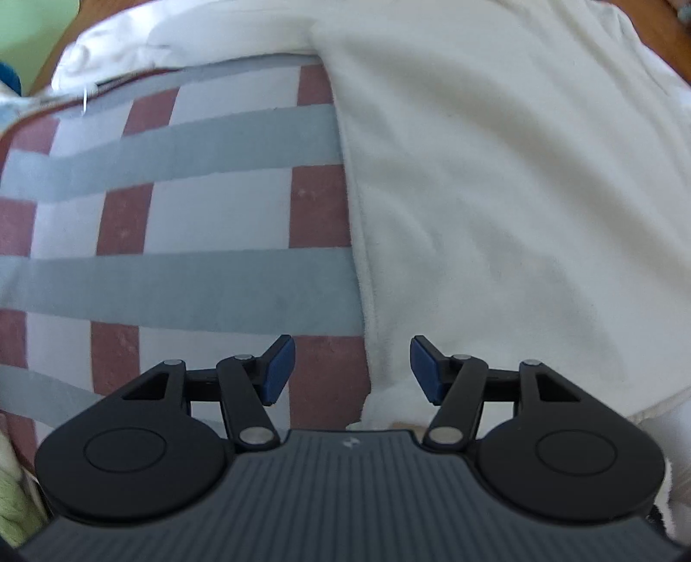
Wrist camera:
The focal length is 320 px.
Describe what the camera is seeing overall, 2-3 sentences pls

The view looks down past a black two-fingered gripper with dark blue fingertips. Below it, a plain pale fabric lies next to a patterned one with stripes and blocks, covering most of the frame. Bits of a brown surface and other items show around the edges.

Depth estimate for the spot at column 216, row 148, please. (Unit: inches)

9.4 inches.

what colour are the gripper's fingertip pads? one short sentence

The fingertip pads are dark blue.

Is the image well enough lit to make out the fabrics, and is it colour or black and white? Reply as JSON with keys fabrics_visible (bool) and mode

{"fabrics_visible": true, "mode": "colour"}

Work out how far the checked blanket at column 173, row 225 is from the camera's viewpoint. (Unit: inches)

9.1 inches.

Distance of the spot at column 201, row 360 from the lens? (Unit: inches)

8.3 inches.

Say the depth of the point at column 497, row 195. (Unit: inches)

8.1 inches.

